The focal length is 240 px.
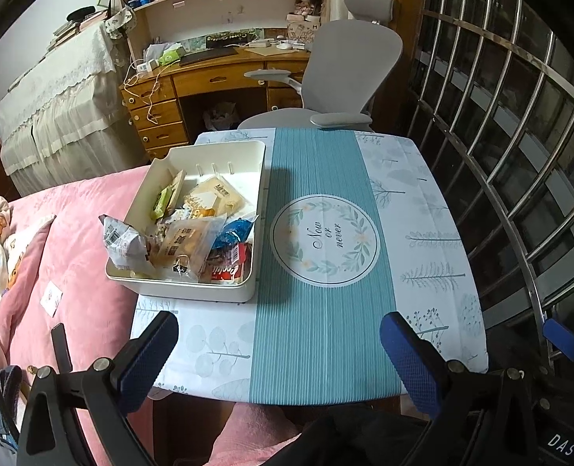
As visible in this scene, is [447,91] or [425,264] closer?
[425,264]

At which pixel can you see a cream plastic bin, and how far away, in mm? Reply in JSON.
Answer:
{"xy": [256, 230], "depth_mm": 355}

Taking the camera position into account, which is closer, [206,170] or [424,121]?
[206,170]

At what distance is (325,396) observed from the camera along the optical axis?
0.941ft

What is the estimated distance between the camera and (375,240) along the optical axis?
440mm

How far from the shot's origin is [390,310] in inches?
14.27

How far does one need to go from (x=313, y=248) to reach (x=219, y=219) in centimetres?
17.2

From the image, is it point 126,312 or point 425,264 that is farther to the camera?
point 126,312

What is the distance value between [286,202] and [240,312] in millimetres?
238

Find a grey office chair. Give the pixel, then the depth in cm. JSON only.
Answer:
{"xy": [340, 78], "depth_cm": 81.3}

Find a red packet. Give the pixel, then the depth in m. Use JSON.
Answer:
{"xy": [229, 270], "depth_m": 0.350}

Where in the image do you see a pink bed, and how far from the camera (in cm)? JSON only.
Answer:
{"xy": [81, 293], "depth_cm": 48.6}

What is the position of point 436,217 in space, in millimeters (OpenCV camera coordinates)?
(342, -39, 478)

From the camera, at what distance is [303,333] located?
0.342 meters

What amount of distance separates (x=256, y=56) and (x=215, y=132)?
665 millimetres

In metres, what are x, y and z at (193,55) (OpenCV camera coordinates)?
(-0.528, -1.053, 1.051)

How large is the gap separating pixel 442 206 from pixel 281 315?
0.458 m

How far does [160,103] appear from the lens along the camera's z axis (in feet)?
3.547

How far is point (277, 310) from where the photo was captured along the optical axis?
14.32 inches

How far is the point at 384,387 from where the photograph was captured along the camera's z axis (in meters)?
0.291

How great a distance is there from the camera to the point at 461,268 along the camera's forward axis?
40.4 centimetres

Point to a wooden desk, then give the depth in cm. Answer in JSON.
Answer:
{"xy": [207, 82], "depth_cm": 103.6}
